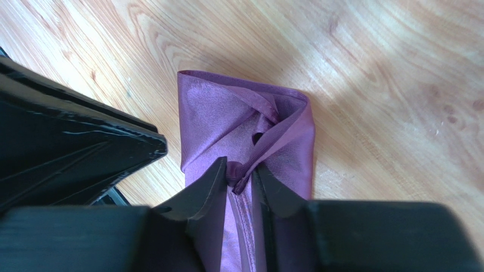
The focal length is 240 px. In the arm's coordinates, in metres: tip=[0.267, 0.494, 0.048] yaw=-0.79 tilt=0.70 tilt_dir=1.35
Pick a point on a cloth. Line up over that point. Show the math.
Cloth: at (247, 123)
Where the gripper would land: (244, 157)
Gap right in the picture ≈ 0.001 m
Gap up in the picture ≈ 0.023 m
Picture right, in the arm's axes = (cos(yaw), sin(yaw)) = (cos(-0.79), sin(-0.79)) = (0.704, -0.710)
Picture up, in the arm's axes = (-sin(yaw), cos(yaw)) = (0.710, 0.704)
Move = gap right × picture right + gap up × picture up = 0.001 × (0.704, -0.710) + 0.023 × (0.710, 0.704) = (0.017, 0.015) m
Goal = tip + move = (0.267, 0.494) + (0.017, 0.015) = (0.284, 0.509) m
Length of the move = √(0.017² + 0.015²) = 0.023 m
Already lined up (within 0.02 m)? 0.023 ≥ 0.02, so no
